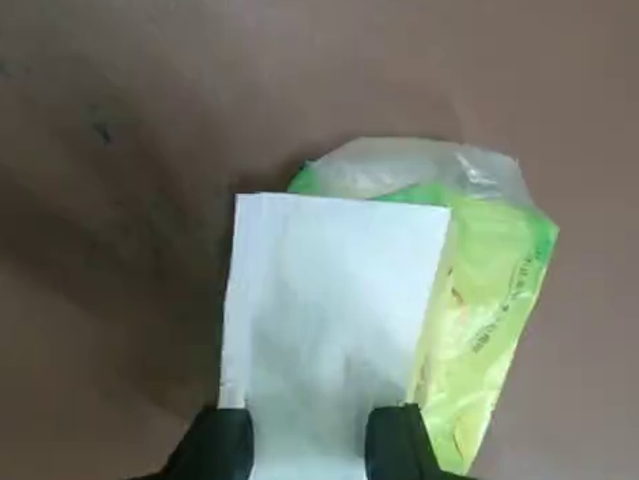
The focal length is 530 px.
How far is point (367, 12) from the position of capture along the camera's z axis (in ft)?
0.581

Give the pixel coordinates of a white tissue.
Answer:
(327, 312)

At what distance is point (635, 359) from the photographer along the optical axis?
10.67 inches

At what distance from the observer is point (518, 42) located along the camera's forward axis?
0.194 metres

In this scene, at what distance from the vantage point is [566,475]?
289 mm

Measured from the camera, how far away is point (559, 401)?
0.874ft

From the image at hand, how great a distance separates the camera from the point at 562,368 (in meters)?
0.258

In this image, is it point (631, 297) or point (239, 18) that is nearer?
point (239, 18)

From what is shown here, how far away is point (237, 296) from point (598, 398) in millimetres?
226

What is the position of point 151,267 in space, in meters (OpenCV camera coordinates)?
(-0.058, 0.010, 0.186)

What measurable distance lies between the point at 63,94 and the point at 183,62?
0.037 m

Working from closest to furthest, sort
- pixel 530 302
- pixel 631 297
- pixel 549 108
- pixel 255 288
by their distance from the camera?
pixel 255 288 < pixel 530 302 < pixel 549 108 < pixel 631 297

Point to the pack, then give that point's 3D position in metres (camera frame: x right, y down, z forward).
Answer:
(487,299), at (0.054, 0.019, 0.167)

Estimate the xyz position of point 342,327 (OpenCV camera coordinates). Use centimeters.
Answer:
(0.7, 2.5, 15.0)

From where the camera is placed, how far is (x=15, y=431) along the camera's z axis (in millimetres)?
193

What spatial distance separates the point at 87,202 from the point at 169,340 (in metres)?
0.058

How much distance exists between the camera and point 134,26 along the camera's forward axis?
161mm

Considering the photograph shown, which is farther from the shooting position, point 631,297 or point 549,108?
point 631,297

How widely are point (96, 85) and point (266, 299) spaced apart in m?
0.083
